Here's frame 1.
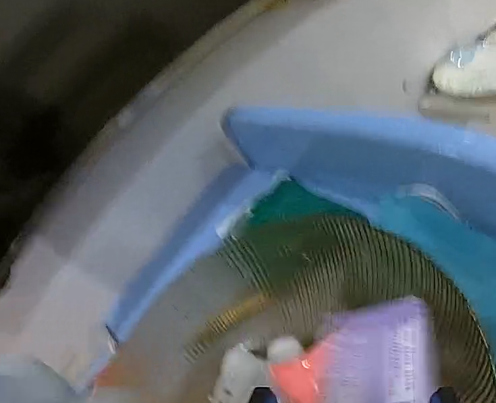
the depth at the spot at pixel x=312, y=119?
Seen from the camera, the spot at pixel x=312, y=119 lies at a depth of 33.3 centimetres.
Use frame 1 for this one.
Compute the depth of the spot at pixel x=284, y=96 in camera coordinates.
The camera sees the spot at pixel x=284, y=96 at a depth of 56.2 centimetres.
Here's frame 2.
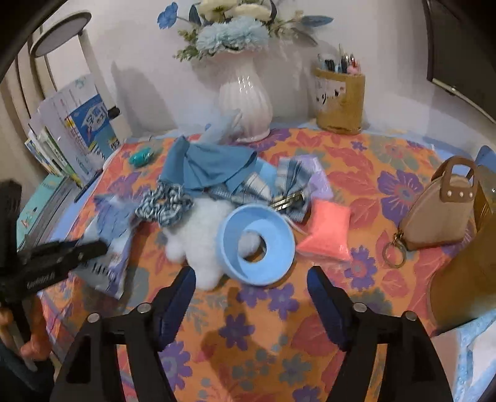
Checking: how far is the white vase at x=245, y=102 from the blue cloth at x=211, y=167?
The distance from the white vase at x=245, y=102 to the blue cloth at x=211, y=167 is 15.2 centimetres.
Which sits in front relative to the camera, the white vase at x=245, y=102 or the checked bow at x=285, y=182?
Looking at the white vase at x=245, y=102 and the checked bow at x=285, y=182, the camera sits closer to the checked bow.
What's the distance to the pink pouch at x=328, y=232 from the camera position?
Relative to the camera, the pink pouch at x=328, y=232 sits at a depth of 16.3 centimetres.
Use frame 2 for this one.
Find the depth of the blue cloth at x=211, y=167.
Looking through the camera, the blue cloth at x=211, y=167 is about 18.5 centimetres away.
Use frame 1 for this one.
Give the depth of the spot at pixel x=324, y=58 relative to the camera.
The distance from the camera to the spot at pixel x=324, y=58 comes out to 57.8 centimetres.
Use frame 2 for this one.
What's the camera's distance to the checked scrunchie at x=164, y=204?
Relative to the camera, the checked scrunchie at x=164, y=204 sits at a depth of 16.7 centimetres.
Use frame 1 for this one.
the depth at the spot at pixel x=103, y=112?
The spot at pixel x=103, y=112 sits 35.1 centimetres from the camera.
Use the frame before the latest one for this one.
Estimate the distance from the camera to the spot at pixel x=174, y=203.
The camera sees the spot at pixel x=174, y=203 at a depth of 51.9 centimetres.
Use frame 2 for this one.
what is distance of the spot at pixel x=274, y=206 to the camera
The spot at pixel x=274, y=206 sits 18.7 centimetres from the camera.
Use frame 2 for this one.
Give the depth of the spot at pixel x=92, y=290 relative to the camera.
From where the picture was taken, the spot at pixel x=92, y=290 is about 17.8 centimetres away.
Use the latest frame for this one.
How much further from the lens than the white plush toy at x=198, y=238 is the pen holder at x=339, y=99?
Seen from the camera, the pen holder at x=339, y=99 lies further off than the white plush toy at x=198, y=238 by about 8.9 centimetres.
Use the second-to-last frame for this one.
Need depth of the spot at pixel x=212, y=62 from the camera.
The range from the camera to the spot at pixel x=212, y=62 is 49.8 centimetres.
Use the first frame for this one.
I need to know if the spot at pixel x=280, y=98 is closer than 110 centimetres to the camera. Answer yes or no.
yes
